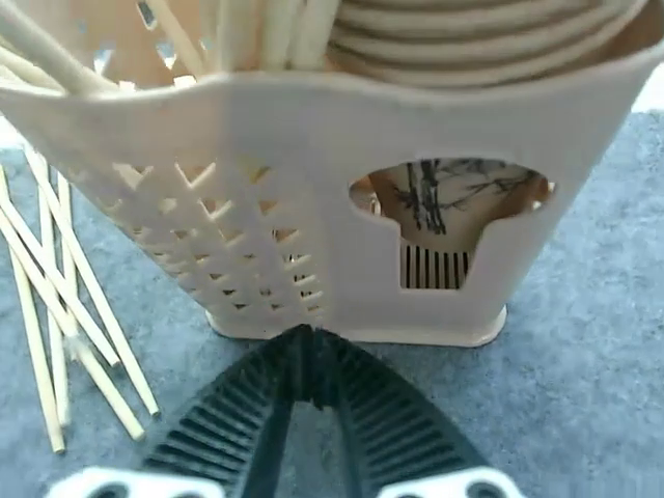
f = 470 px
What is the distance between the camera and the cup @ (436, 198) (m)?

0.134 meters.

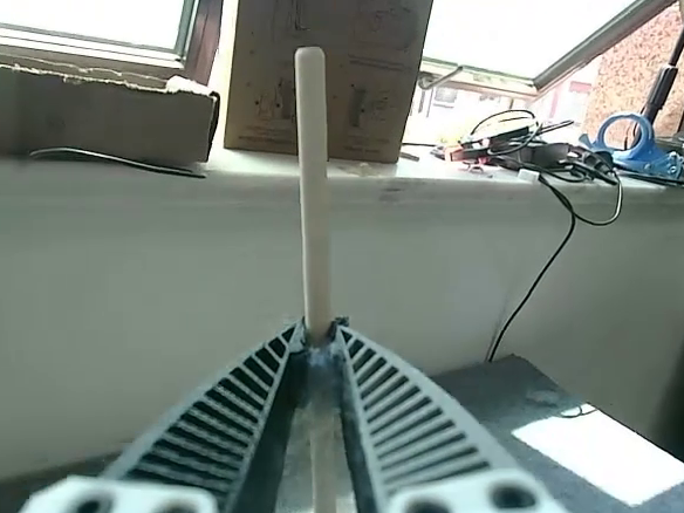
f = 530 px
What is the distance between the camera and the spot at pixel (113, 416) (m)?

0.450 meters.

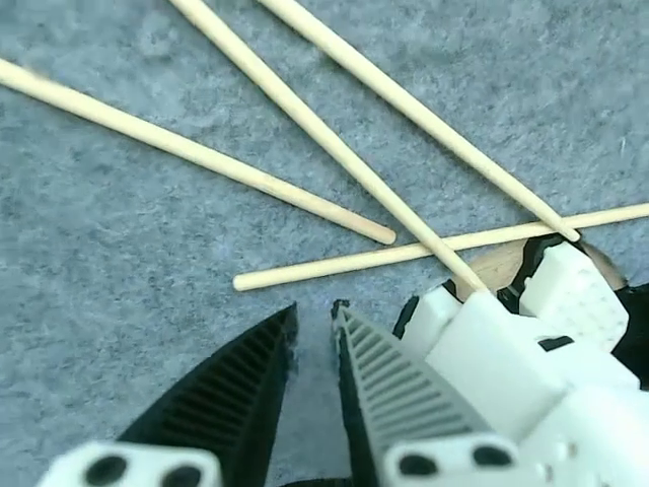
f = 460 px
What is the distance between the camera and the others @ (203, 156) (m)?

0.134 meters.

